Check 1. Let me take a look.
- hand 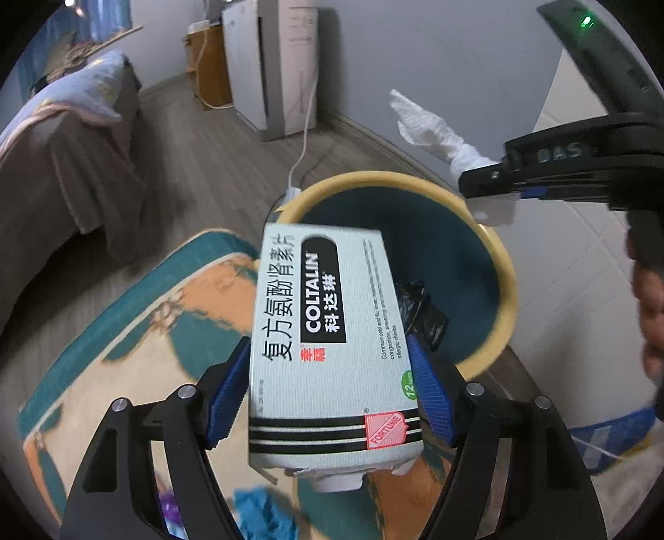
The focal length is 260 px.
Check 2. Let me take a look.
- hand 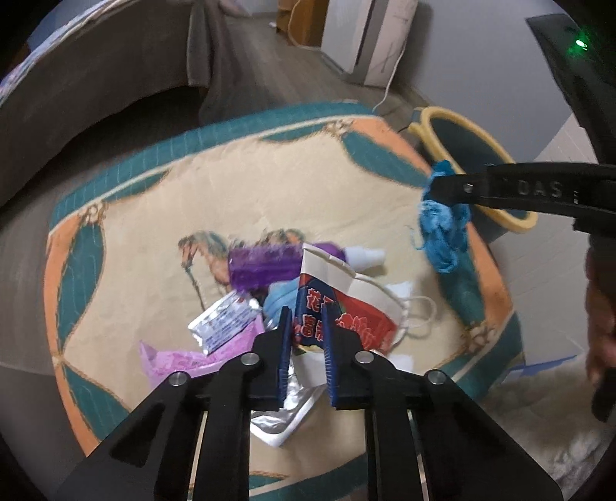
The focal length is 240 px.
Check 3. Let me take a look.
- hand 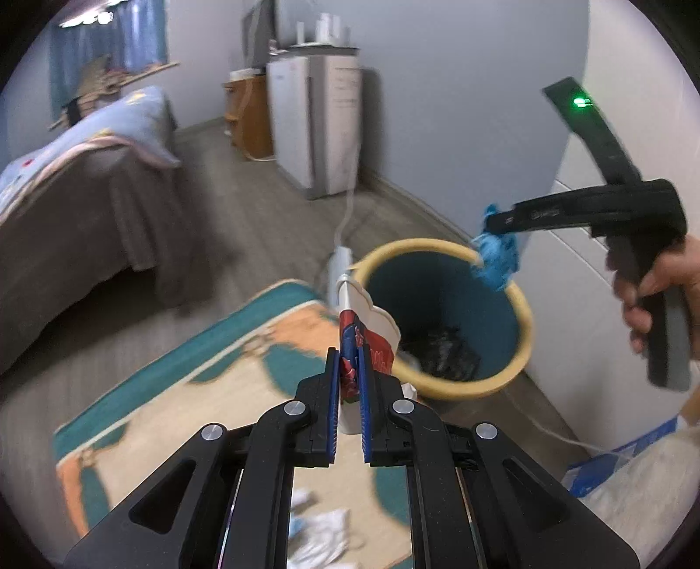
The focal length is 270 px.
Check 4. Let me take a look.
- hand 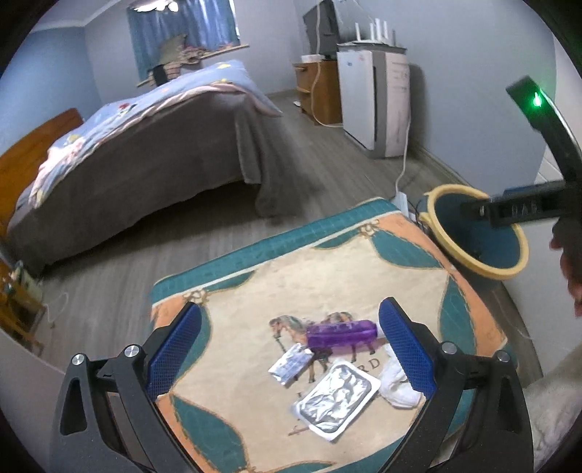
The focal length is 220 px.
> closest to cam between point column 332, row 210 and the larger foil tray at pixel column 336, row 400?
The larger foil tray at pixel column 336, row 400
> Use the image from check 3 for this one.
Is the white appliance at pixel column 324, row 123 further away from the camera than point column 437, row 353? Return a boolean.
True
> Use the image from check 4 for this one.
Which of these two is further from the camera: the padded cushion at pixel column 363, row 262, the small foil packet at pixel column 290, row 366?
The padded cushion
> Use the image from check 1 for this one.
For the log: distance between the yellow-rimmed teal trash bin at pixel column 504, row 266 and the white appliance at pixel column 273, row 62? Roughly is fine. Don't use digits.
Eight hundred fifty-one millimetres
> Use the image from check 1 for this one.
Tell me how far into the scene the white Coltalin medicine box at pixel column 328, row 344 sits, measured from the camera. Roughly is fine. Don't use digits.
One hundred seven millimetres
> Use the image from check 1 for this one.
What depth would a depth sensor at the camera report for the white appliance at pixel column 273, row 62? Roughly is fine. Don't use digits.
Five hundred ninety-eight millimetres
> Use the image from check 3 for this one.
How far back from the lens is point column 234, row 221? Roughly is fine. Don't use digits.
Nine hundred eighteen millimetres
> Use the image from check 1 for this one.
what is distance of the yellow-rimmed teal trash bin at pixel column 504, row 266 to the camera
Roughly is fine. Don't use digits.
Two hundred thirty-seven millimetres
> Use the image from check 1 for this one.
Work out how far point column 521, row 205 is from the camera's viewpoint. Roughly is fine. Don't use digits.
Three hundred ten millimetres
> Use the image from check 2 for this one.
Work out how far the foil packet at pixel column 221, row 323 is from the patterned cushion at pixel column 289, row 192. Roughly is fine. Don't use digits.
One hundred forty millimetres
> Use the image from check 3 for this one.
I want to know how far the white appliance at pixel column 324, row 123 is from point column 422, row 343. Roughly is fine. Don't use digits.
Seven hundred ninety-two millimetres
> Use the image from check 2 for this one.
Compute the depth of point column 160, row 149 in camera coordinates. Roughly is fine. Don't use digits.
Two hundred twenty-six millimetres
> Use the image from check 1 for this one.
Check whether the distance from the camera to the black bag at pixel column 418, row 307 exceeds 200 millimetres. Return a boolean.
True
